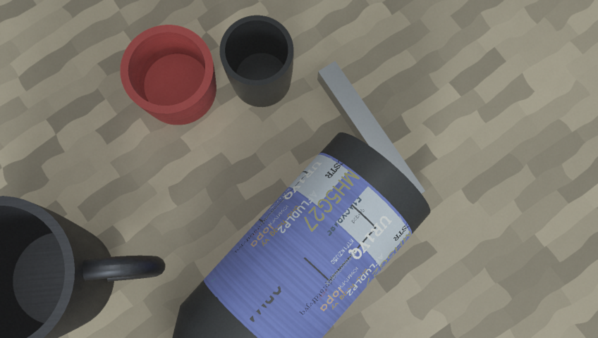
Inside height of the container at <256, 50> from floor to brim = 4 cm
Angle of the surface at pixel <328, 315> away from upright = 34°
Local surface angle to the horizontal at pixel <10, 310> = 85°
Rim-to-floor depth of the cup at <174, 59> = 3 cm
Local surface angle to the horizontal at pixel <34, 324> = 84°
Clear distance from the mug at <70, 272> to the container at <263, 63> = 10 cm
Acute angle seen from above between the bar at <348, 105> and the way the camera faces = 34°
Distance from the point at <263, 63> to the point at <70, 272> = 17 cm
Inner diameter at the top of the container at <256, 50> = 3 cm
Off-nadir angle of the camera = 10°
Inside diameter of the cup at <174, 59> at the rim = 4 cm
